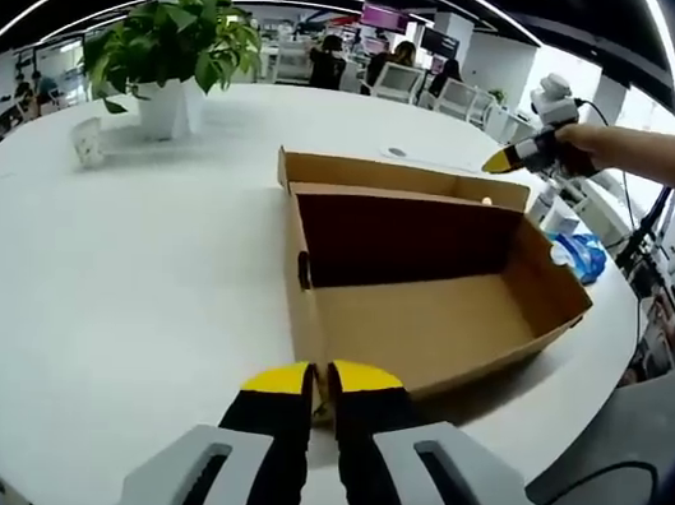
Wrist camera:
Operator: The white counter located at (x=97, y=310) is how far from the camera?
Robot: 176 millimetres.
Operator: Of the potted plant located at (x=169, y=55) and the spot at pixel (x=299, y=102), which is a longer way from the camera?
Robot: The spot at pixel (x=299, y=102).
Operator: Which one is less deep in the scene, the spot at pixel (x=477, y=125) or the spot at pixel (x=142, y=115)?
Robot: The spot at pixel (x=142, y=115).
